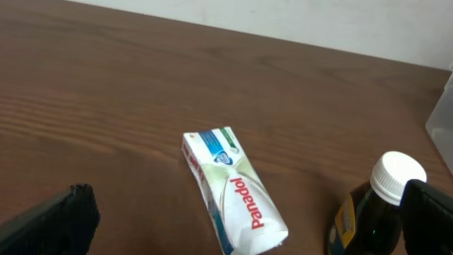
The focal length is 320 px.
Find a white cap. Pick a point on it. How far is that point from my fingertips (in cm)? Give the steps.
Where the fingertips would meet: pixel (239, 198), depth: about 9.5 cm
White cap: pixel (398, 168), depth: about 20.7 cm
Forward = object depth - fingertip depth = 20.7 - 9.5 = 11.2 cm
Right of the fingertips: about 10.2 cm
Down from the fingertips: about 2.1 cm
Straight-line distance = sqrt(forward^2 + right^2 + down^2) = sqrt(11.2^2 + 10.2^2 + 2.1^2) = 15.3 cm
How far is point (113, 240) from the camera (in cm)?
24.6
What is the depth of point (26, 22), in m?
0.51
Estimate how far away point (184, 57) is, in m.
0.50
